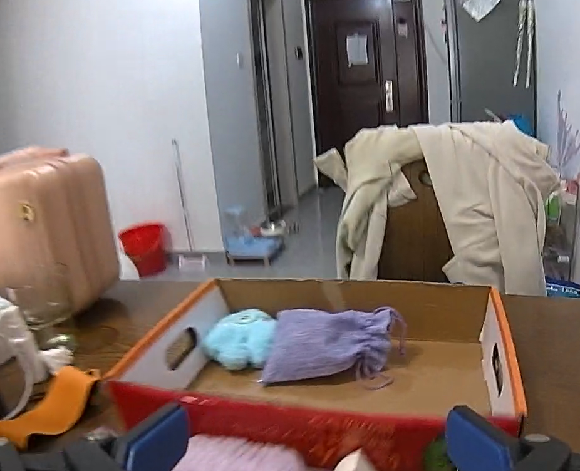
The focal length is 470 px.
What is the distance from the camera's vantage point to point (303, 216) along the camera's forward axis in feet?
13.031

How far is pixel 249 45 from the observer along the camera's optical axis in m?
3.332

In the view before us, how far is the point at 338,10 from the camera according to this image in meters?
4.315

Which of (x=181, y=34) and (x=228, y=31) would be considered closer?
(x=181, y=34)

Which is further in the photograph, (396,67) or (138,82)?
(396,67)

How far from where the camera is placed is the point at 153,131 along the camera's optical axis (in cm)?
289.1

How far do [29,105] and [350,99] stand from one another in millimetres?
3003

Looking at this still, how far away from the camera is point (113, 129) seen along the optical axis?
2968 millimetres

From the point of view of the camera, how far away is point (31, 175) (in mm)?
561

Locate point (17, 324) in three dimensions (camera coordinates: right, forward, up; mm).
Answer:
(-319, 470, -92)

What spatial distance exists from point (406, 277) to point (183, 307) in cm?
75.2

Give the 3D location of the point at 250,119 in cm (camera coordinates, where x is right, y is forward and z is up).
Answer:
(-30.1, 341.7, 87.3)

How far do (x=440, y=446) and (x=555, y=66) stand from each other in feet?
7.802

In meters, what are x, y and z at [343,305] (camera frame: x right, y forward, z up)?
(0.060, 0.516, -0.078)

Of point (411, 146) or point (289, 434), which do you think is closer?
point (289, 434)

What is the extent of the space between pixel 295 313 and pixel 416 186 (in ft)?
2.354

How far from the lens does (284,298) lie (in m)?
0.534

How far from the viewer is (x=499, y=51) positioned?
8.315ft

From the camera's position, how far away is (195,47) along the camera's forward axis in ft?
8.693

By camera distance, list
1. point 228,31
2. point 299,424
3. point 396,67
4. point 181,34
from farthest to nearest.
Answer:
point 396,67
point 228,31
point 181,34
point 299,424

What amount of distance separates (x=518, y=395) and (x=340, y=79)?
460.9 cm

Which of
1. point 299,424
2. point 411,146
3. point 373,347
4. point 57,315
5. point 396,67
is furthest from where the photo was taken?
point 396,67

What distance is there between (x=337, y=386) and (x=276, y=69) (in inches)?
152.50
